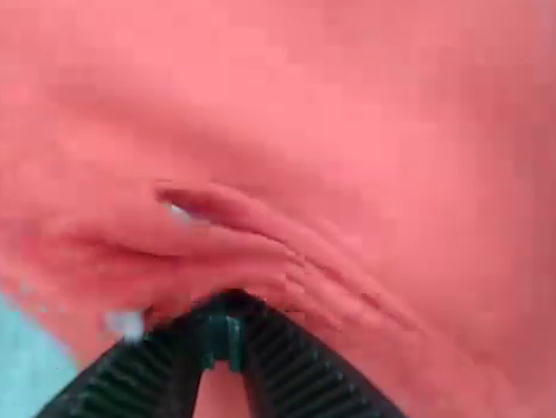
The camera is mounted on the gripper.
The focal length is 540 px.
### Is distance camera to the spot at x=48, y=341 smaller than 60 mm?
no

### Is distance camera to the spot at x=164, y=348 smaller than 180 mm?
yes

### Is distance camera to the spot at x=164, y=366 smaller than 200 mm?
yes

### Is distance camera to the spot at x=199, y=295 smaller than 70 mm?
no

